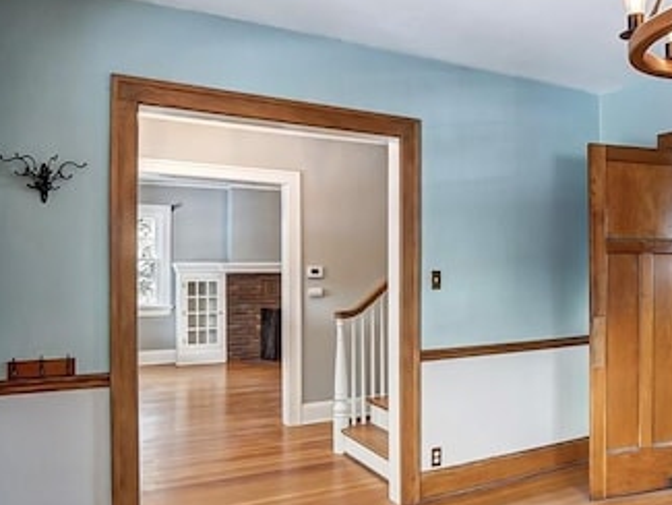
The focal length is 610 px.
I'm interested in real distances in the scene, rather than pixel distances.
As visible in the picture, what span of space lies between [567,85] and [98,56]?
2.65m

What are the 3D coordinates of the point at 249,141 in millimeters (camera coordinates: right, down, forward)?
(-653, -887, 5154)

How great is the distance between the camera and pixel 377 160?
556 cm

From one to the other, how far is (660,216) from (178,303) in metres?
6.98

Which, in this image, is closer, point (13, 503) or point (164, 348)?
point (13, 503)

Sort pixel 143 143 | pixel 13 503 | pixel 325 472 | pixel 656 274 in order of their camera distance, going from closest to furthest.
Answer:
pixel 13 503, pixel 656 274, pixel 325 472, pixel 143 143

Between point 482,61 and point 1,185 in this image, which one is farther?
point 482,61

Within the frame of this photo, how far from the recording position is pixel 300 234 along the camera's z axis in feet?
17.1

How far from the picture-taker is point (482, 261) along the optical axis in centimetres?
351

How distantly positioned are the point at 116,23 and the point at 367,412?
9.74 feet

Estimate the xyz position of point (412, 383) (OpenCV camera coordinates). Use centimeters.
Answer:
(43, 72, 331)

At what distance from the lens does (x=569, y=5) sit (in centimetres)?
263

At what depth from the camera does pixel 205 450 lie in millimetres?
4529

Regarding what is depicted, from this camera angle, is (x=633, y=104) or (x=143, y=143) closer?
(x=633, y=104)

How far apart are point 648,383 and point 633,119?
1676 mm

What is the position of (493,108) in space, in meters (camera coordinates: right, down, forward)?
(0.95, -0.86, 3.59)

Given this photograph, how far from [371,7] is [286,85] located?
0.58 meters

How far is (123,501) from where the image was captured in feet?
9.14

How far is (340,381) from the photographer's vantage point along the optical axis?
4.41 meters

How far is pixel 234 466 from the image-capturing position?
13.5ft

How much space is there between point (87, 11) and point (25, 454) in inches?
72.4

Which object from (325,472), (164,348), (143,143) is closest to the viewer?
(325,472)

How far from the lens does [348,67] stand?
3.25m
